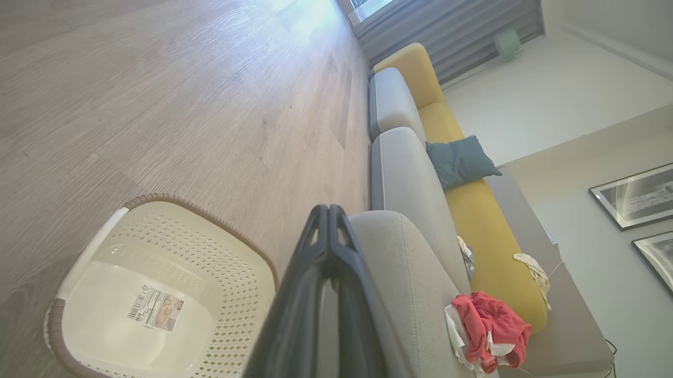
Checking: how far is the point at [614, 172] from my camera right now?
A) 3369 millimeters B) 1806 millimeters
B
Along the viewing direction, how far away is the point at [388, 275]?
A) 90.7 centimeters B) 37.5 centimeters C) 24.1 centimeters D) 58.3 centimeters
D
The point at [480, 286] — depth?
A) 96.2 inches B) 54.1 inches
B
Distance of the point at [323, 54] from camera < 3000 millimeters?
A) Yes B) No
A
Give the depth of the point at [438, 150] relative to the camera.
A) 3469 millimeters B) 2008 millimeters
B
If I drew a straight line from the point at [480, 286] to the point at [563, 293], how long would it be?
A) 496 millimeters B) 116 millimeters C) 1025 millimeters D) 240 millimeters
A
